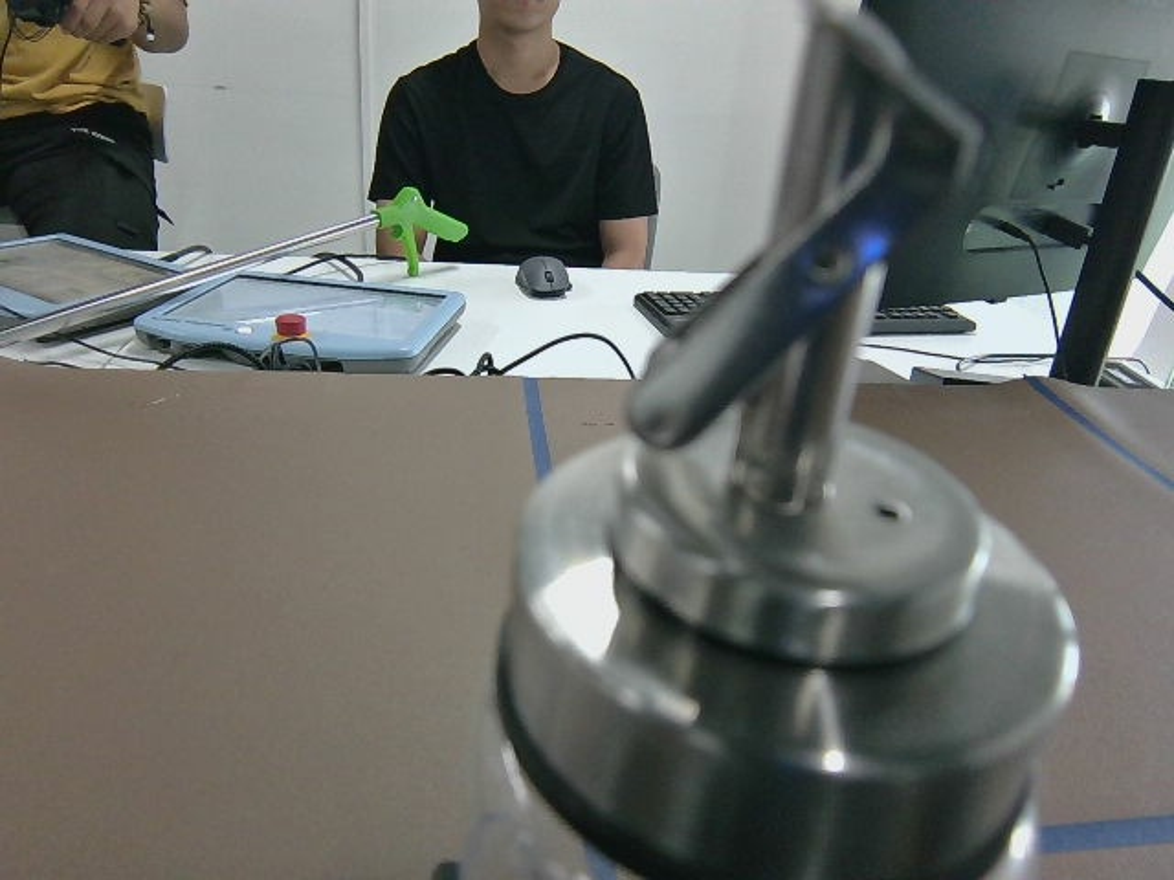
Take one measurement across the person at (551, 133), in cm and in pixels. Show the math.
True size ~ 45.7 cm
Endpoints: (381, 127), (648, 137)
Size in pixels = sqrt((648 - 381)**2 + (137 - 127)**2) = 267 px
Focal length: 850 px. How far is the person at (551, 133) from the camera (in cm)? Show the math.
Depth = focal length * true size / size in pixels = 850 * 45.7 / 267 = 145.5 cm
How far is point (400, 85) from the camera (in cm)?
143.6
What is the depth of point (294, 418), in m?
0.528
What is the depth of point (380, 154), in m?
1.460
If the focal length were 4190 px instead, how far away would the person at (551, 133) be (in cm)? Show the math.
Depth = focal length * true size / size in pixels = 4190 * 45.7 / 267 = 717.2 cm
